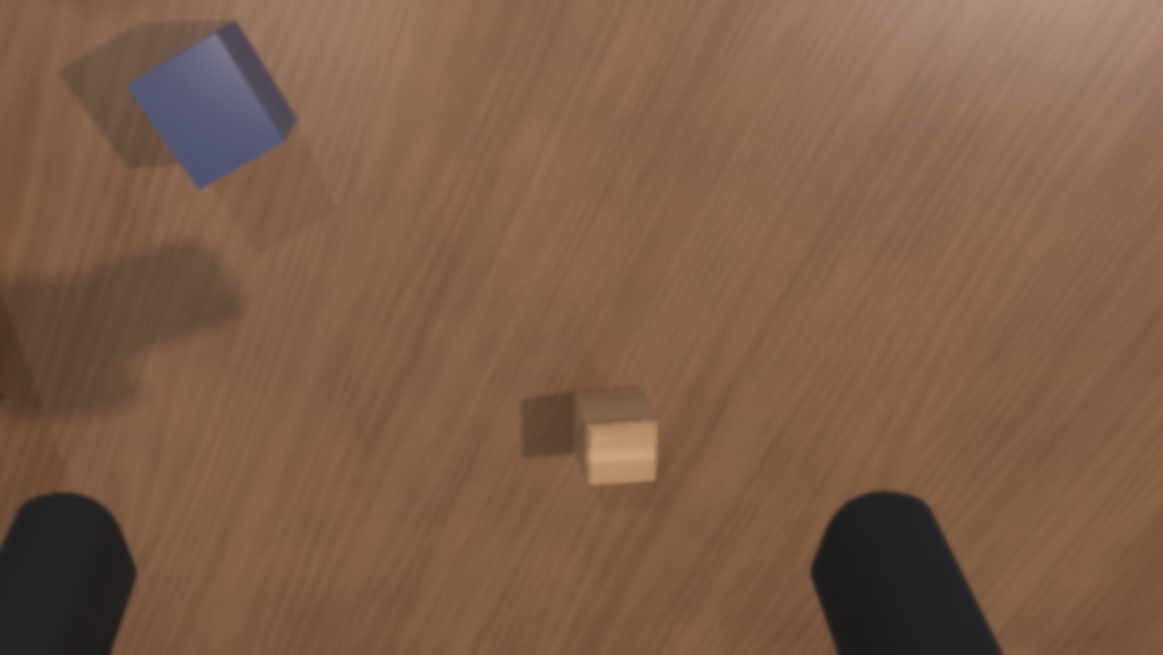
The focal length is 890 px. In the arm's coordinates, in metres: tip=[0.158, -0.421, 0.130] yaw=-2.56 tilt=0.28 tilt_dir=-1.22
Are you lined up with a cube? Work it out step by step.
Cube: at (614, 436)
Spot straight below the gripper: (440, 235)
Error right in the image: about 0.046 m
Error up in the image: about -0.053 m
Image right, in the arm's axes = (cos(yaw), sin(yaw)) = (cos(-2.56), sin(-2.56)) = (-0.836, -0.549)
Image up, in the arm's axes = (-sin(yaw), cos(yaw)) = (0.549, -0.836)
Move = error right * image right + error up * image up = 0.046 * (-0.836, -0.549) + (-0.053) * (0.549, -0.836) = (-0.068, 0.019) m
Goal = tip + move = (0.158, -0.421) + (-0.068, 0.019) = (0.090, -0.402) m
Distance to move = sqrt((-0.068)^2 + 0.019^2) = 0.071 m
Lined up (within 0.02 m)? 0.071 >= 0.02, so no
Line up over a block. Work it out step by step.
Block: at (214, 106)
Spot straight below the gripper: (440, 235)
Error right in the image: about -0.051 m
Error up in the image: about 0.041 m
Image right, in the arm's axes = (cos(yaw), sin(yaw)) = (cos(-2.56), sin(-2.56)) = (-0.836, -0.549)
Image up, in the arm's axes = (-sin(yaw), cos(yaw)) = (0.549, -0.836)
Move = error right * image right + error up * image up = -0.051 * (-0.836, -0.549) + 0.041 * (0.549, -0.836) = (0.065, -0.006) m
Goal = tip + move = (0.158, -0.421) + (0.065, -0.006) = (0.223, -0.427) m
Distance to move = sqrt(0.065^2 + (-0.006)^2) = 0.065 m
Lined up before the move (within 0.02 m)? 0.065 >= 0.02, so no
